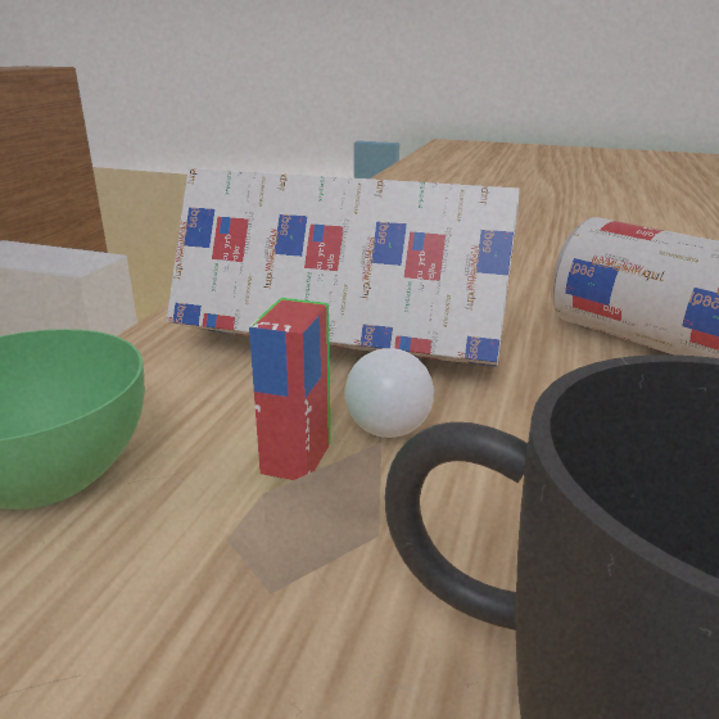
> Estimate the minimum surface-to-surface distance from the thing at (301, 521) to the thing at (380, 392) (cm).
3.5 centimetres
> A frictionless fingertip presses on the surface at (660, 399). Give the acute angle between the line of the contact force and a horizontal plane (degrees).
1 deg
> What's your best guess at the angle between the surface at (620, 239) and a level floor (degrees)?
29 deg
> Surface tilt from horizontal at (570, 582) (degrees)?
88 deg
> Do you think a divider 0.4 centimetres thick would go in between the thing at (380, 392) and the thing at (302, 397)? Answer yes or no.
yes
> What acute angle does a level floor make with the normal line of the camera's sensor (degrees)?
27 deg
